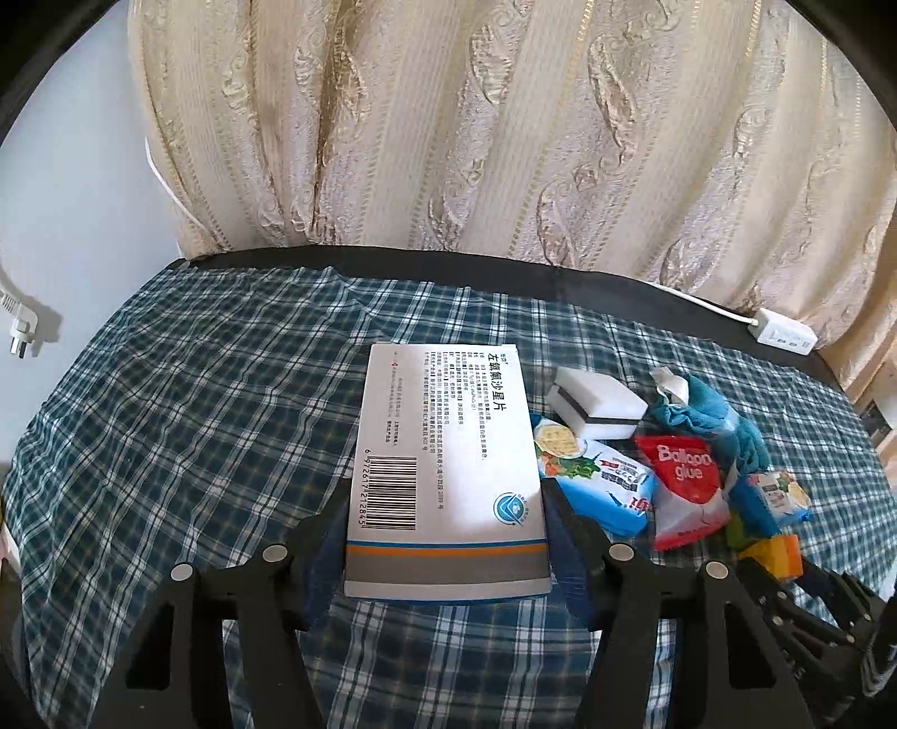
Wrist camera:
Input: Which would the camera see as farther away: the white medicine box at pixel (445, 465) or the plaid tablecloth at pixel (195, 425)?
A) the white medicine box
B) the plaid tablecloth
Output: B
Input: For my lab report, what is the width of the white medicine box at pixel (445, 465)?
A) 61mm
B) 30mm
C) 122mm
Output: A
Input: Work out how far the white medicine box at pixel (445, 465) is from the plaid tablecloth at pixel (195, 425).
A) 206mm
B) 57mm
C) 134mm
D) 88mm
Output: A
